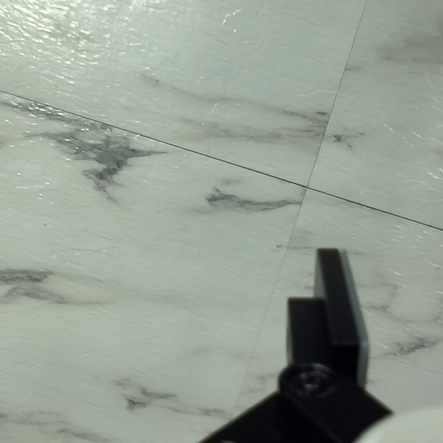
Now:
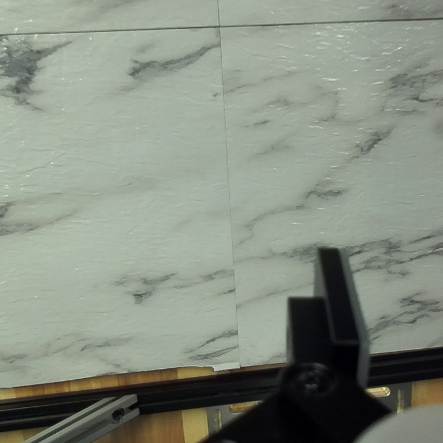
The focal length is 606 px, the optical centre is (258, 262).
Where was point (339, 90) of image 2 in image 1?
[400, 285]
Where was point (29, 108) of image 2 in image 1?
[104, 196]
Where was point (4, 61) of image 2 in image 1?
[100, 147]
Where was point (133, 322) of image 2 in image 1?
[117, 425]
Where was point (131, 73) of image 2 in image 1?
[209, 199]
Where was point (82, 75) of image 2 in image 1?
[163, 184]
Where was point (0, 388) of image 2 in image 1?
out of view
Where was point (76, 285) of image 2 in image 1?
[78, 369]
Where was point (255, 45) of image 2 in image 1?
[334, 216]
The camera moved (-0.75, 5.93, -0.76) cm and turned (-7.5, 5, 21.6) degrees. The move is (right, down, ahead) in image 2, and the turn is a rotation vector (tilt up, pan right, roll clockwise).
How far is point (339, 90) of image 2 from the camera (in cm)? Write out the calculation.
Match in image 1: (400, 285)
Lens distortion: small
With the camera's turn undone = (400, 285) rotated by (7.5, -5, -21.6) degrees = (331, 164)
Parallax in y = 164 - 90 = 74 px
Pixels from centre = 164 - 262 = -98 px
Depth = (focal length * move down - pixels from centre * move ahead) / parallax = (606 * 5.93 - (-98) * (-0.76)) / 74 = (3593.58 - 74.48) / 74 = 3519.1 / 74 = 47.6 cm
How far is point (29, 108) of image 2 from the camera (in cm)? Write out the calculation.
Match in image 1: (104, 196)
Lens distortion: small
With the camera's turn undone = (104, 196) rotated by (7.5, -5, -21.6) degrees = (15, 188)
Parallax in y = 188 - 108 = 80 px
Pixels from centre = 188 - 262 = -74 px
Depth = (focal length * move down - pixels from centre * move ahead) / parallax = (606 * 5.93 - (-74) * (-0.76)) / 80 = (3593.58 - 56.24) / 80 = 3537.34 / 80 = 44.2 cm
